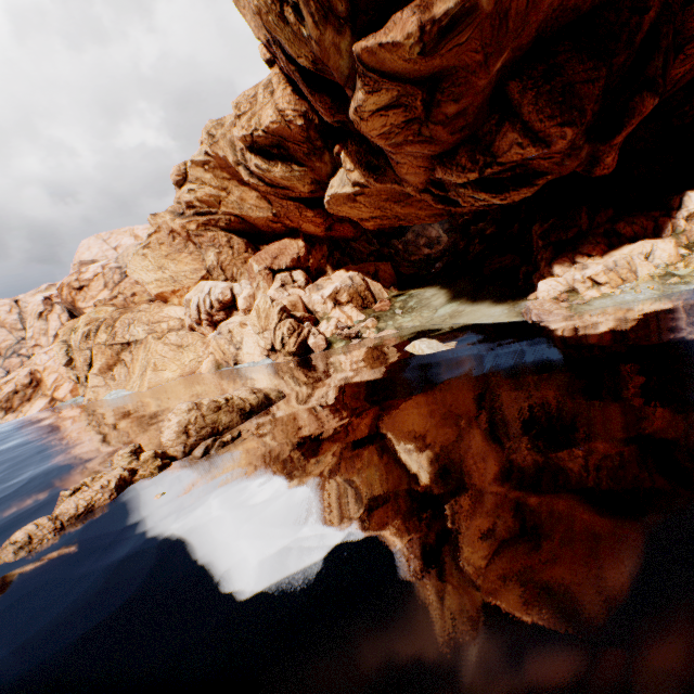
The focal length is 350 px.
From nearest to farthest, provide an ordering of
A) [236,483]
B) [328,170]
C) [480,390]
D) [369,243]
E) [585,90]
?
[236,483], [480,390], [585,90], [328,170], [369,243]

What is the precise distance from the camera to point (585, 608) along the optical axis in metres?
6.59

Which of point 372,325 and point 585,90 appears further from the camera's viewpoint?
point 372,325

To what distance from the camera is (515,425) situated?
13.6 meters

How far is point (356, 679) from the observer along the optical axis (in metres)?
6.49

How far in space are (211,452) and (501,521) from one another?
15621 millimetres

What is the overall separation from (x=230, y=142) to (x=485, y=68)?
35.0 meters

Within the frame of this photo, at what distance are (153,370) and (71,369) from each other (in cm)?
1958

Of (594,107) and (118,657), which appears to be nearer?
(118,657)

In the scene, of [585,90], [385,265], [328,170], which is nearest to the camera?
[585,90]

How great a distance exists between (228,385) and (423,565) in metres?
32.7

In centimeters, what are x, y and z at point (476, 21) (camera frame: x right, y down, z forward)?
(672, -1689, 1798)

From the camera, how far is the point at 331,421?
19.3 m

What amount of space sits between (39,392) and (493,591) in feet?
279

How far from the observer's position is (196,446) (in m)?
20.5

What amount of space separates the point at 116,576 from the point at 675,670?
14143mm

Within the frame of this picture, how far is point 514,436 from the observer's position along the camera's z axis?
1286 centimetres

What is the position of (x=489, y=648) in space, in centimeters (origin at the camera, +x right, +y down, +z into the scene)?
(262, 554, 637)

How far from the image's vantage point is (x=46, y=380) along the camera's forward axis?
67.0m

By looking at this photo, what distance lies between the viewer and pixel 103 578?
1140 centimetres

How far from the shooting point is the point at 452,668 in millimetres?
6230

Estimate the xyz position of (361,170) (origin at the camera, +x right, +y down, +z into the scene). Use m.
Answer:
(1.47, -17.69, 34.84)

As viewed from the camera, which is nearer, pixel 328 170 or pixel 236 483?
pixel 236 483
